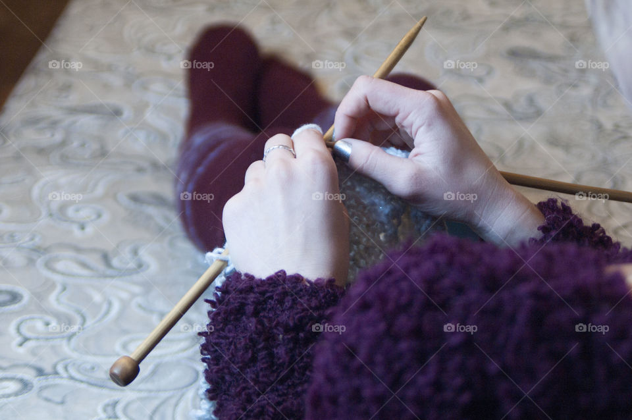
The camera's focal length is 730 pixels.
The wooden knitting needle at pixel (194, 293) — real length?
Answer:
About 310 millimeters.
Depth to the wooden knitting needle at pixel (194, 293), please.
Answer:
Depth: 480 millimeters.
